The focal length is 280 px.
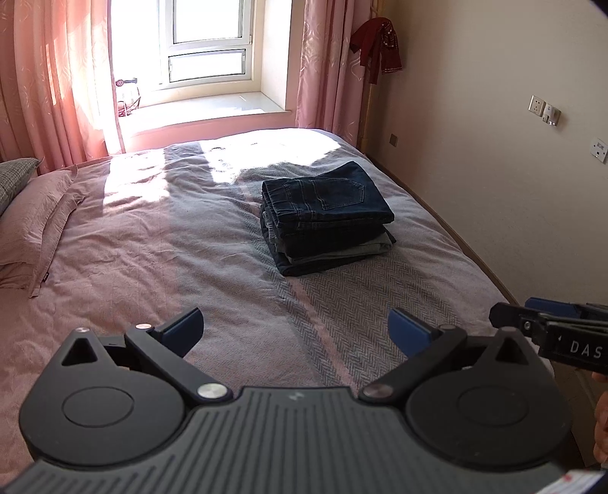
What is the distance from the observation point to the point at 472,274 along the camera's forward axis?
0.690 meters

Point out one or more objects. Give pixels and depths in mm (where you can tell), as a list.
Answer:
- bed [160,243]: 747 mm
- window sill [205,110]
- wall [494,152]: 1229 mm

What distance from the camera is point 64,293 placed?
58.1cm

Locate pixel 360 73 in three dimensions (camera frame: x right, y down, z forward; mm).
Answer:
(438, -1152, 1658)

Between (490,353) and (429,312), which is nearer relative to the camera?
(490,353)

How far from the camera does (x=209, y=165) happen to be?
41.66 inches

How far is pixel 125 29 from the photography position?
1.431 metres

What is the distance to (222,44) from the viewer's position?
76.61 inches

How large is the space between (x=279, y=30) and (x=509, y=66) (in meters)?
1.529

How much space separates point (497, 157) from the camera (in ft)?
3.994

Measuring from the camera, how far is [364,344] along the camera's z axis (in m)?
0.555

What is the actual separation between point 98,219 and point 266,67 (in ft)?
6.350

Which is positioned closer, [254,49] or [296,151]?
[296,151]

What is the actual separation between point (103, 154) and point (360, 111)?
1.786m

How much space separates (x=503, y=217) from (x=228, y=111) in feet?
6.196

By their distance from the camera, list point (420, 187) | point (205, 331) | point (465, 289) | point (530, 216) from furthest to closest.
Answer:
point (420, 187) → point (530, 216) → point (465, 289) → point (205, 331)

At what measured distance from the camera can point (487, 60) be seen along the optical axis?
41.03 inches

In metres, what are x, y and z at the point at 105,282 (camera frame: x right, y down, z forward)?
(-0.498, 0.105, 0.620)
